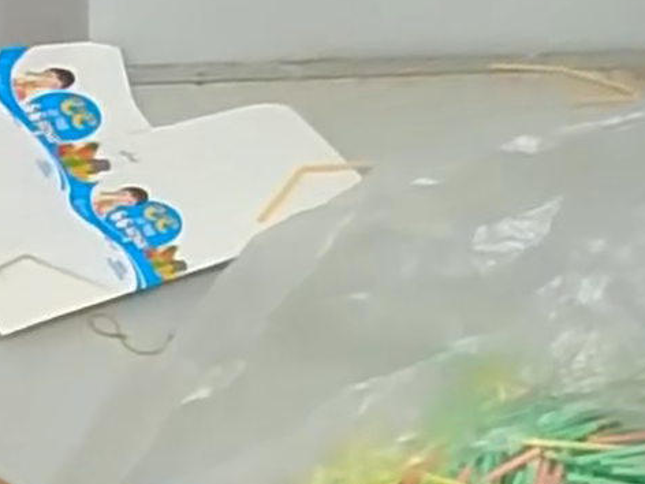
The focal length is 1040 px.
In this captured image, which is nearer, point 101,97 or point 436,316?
point 436,316

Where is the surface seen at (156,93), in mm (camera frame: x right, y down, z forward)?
(-125, -112, 775)

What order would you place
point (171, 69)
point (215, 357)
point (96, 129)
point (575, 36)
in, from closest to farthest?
point (215, 357) → point (96, 129) → point (171, 69) → point (575, 36)

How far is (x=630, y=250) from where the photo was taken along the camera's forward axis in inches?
19.47

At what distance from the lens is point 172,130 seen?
27.62 inches

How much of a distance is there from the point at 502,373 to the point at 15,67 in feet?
1.377

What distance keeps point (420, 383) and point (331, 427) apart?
45 mm

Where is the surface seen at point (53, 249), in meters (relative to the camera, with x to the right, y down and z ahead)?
(-0.153, 0.004, 0.582)

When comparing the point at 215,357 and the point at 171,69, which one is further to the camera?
the point at 171,69

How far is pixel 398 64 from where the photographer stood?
0.831 metres

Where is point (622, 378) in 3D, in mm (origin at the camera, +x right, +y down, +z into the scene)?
(133, 61, 471)

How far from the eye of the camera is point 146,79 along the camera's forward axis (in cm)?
78.0

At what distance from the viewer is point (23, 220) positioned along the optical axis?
602 mm

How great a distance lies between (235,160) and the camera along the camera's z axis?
2.199 feet

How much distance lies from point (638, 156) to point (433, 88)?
33.2 centimetres

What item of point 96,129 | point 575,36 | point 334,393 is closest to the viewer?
point 334,393

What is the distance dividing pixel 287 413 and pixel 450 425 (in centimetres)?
7.4

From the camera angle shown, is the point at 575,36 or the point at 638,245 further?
the point at 575,36

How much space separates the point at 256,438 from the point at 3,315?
0.540 ft

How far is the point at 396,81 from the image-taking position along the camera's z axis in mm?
820

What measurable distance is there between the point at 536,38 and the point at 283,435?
530 mm

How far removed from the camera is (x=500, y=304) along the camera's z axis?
0.491 meters

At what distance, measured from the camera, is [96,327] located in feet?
1.835
